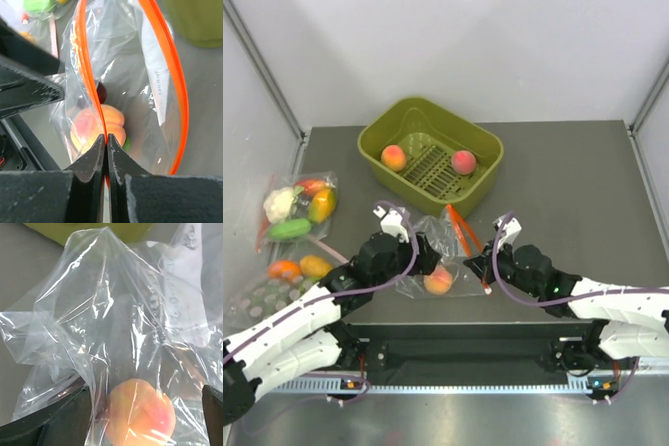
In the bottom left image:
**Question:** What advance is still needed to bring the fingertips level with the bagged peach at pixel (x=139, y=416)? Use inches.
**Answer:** 0.6 in

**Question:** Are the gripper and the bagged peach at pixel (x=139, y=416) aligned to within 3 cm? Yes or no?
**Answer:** No

